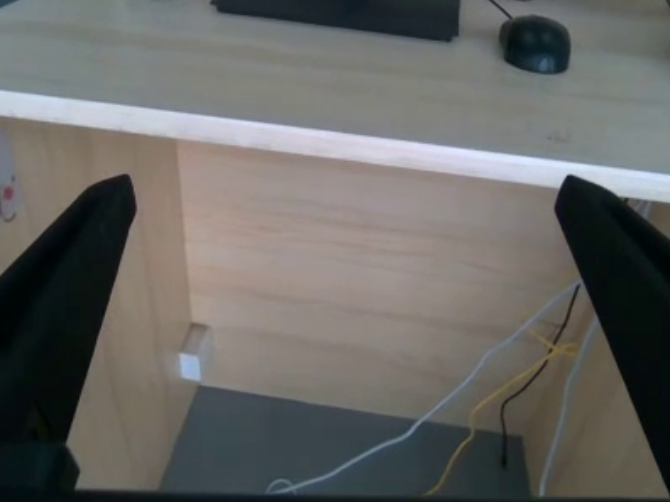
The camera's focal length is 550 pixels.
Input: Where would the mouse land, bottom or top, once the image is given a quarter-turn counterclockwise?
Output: Top
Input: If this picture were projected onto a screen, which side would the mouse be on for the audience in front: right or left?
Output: Right
